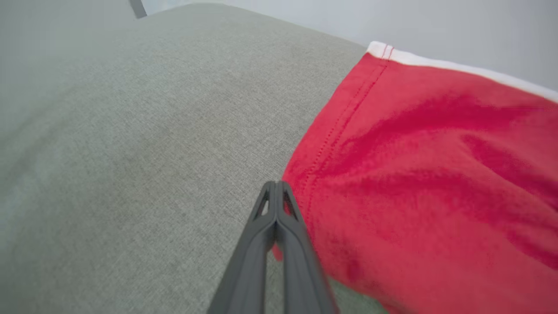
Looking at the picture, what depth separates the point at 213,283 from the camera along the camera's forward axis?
113mm

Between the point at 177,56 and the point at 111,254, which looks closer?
the point at 111,254

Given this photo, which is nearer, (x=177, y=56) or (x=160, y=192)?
(x=160, y=192)

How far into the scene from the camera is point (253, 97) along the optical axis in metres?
0.191

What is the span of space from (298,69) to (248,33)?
107mm

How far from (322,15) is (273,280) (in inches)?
21.42

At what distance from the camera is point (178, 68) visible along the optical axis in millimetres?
225

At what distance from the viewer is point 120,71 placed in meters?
0.229

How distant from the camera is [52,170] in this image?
0.163 metres

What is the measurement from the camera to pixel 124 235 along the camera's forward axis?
0.430ft

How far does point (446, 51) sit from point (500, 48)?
0.246ft

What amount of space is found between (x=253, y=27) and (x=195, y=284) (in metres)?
0.297

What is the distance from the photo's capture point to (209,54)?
0.783ft

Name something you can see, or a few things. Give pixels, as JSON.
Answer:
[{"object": "garment", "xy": [427, 174]}]

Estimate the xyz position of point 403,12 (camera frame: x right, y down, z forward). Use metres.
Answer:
(0.225, -0.260, 0.380)

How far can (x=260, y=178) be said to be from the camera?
0.144 metres

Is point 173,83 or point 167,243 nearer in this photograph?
point 167,243

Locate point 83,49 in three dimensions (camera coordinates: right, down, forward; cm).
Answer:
(-25.9, -14.2, 27.3)
